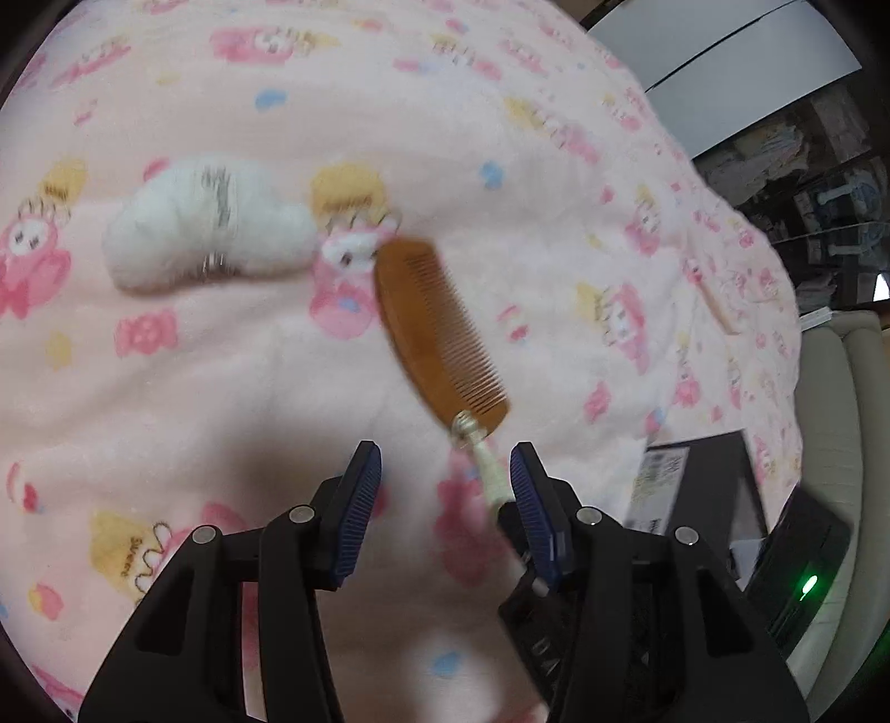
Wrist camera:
Whats the length of the comb located at column 439, row 339
Answer in centimeters.
11.0 cm
